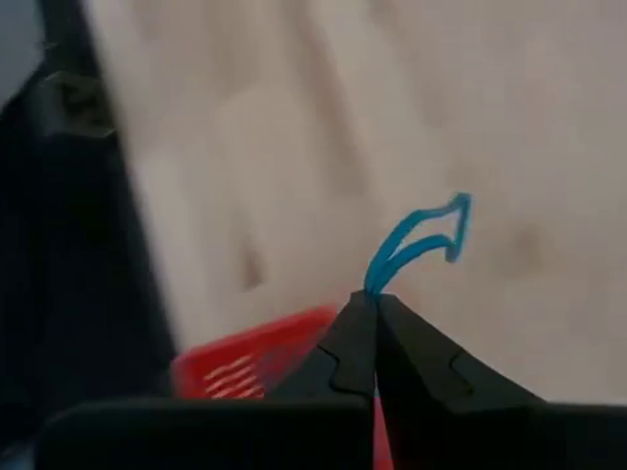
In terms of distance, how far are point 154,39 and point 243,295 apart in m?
0.210

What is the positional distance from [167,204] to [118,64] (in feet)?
0.413

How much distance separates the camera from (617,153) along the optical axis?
20.0 cm

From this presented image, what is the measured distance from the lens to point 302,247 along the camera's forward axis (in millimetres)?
279

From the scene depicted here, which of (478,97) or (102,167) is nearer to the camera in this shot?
(478,97)

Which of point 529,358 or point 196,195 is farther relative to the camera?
point 196,195

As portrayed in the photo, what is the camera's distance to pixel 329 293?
27.1 centimetres

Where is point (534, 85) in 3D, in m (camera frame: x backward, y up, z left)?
(-0.216, 0.079, -0.117)

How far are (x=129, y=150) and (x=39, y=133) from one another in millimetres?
60

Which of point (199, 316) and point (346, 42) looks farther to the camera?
point (199, 316)

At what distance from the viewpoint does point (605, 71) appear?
202 mm

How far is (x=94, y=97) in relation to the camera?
0.348 m

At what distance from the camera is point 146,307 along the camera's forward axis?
1.124 feet

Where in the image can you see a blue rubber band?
(422,238)

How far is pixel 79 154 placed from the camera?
0.332 m

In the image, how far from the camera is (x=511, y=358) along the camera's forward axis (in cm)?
22.3

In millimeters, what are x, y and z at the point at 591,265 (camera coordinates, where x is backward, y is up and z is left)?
(-206, -16, -141)

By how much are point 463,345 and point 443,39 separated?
0.571 ft
